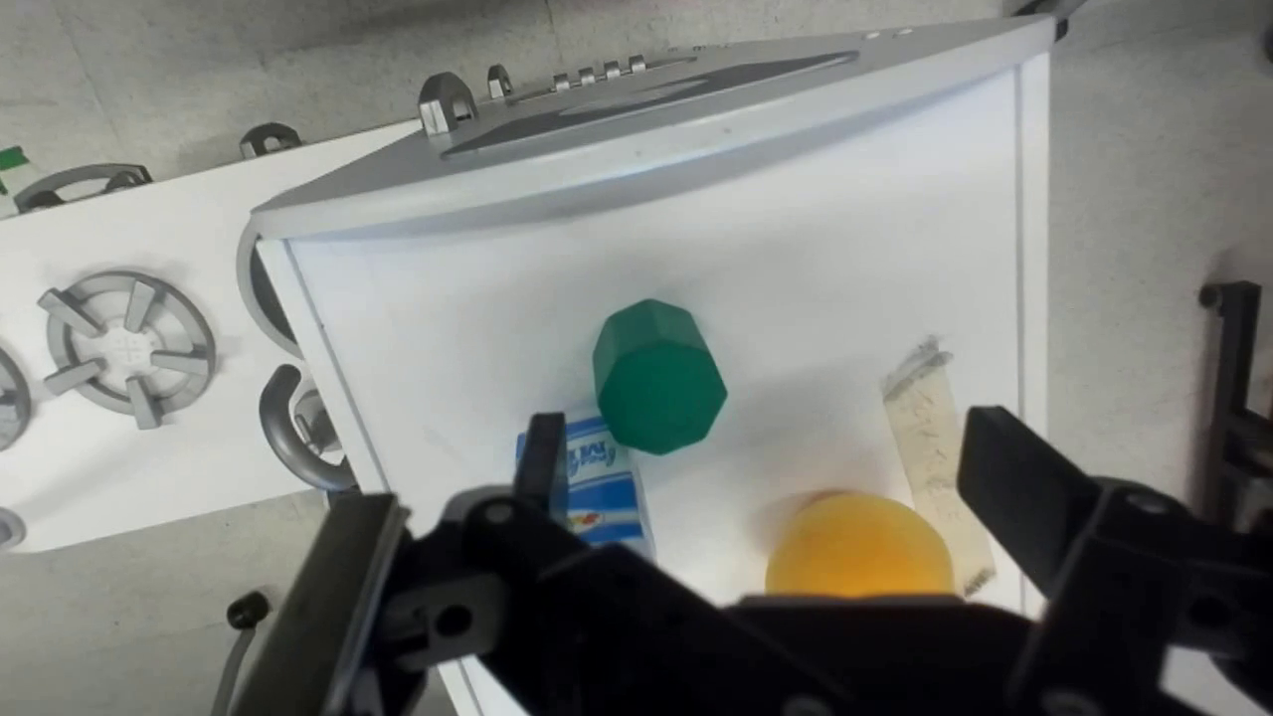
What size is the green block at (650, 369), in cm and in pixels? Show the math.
Actual span ~ 5.0 cm
Opposite edges: (624, 310), (683, 445)
Span in the image = sqrt((683 - 624)**2 + (445 - 310)**2) = 147 px
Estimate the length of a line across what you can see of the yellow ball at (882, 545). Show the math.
Actual span ~ 5.6 cm
Opposite edges: (779, 545), (945, 545)
Span in the image = 945 - 779 = 166 px
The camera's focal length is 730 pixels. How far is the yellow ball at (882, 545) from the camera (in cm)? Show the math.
Distance from the camera = focal length * actual span / span in the image = 730 * 5.6 / 166 = 24.6 cm
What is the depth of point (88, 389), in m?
0.62
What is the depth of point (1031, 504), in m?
0.13
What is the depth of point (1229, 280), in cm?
125.2
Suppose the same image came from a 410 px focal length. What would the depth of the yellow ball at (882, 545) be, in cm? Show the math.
Distance from the camera = focal length * actual span / span in the image = 410 * 5.6 / 166 = 13.8 cm
